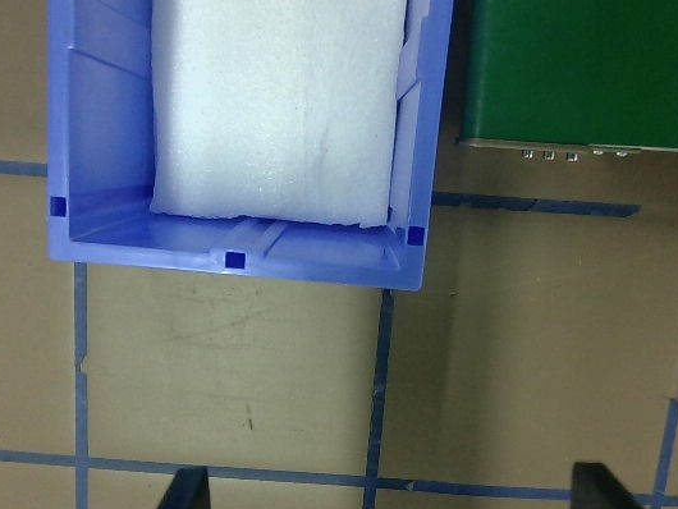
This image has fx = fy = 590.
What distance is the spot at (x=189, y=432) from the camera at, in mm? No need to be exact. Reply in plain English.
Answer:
The camera is separated from the spot at (x=189, y=432) by 480 millimetres.
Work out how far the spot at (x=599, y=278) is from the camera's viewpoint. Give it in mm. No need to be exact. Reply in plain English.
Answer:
Along the camera's viewing axis, the spot at (x=599, y=278) is 454 millimetres out.
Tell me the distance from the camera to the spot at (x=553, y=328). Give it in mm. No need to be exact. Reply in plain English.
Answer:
The spot at (x=553, y=328) lies at roughly 462 millimetres from the camera.
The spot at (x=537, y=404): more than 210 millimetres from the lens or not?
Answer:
Yes.
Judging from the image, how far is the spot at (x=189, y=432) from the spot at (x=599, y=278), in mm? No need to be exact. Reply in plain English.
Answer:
The segment joining the spot at (x=189, y=432) and the spot at (x=599, y=278) has a length of 347 millimetres.
